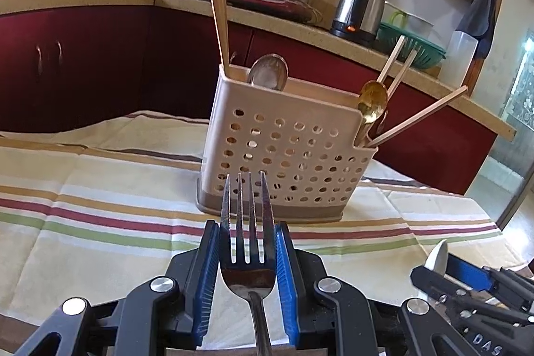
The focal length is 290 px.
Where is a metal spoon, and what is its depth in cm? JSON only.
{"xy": [269, 72], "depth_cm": 27.5}
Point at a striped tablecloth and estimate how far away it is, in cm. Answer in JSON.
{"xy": [12, 213], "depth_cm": 21.5}
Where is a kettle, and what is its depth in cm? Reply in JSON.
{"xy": [358, 8], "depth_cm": 71.4}
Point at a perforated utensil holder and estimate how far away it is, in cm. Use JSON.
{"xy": [285, 156], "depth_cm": 27.5}
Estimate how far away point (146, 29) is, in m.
0.815
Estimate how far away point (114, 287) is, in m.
0.198
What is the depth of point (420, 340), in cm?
5.1
